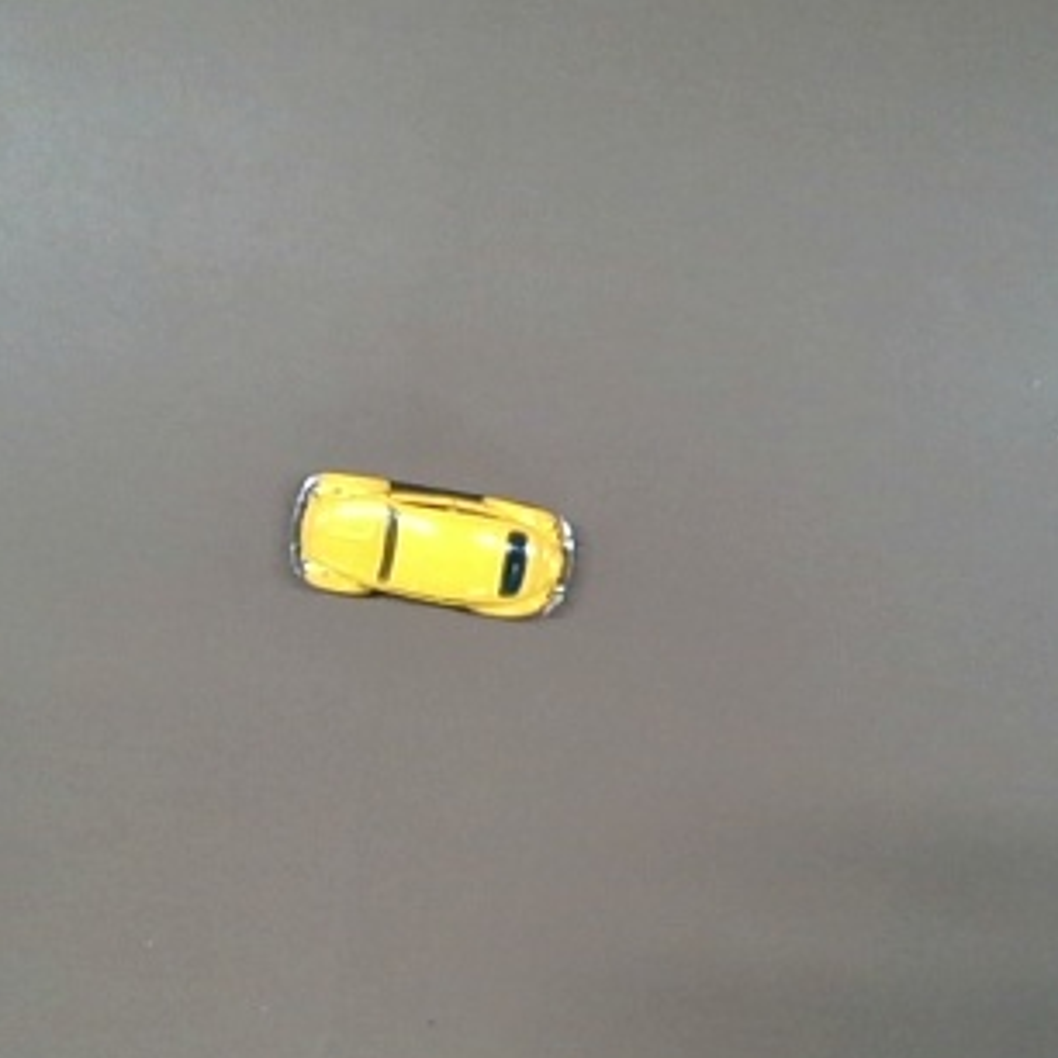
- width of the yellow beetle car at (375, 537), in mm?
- about 44 mm
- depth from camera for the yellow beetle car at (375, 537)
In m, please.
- about 0.523 m
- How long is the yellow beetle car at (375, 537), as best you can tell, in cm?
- about 11.3 cm
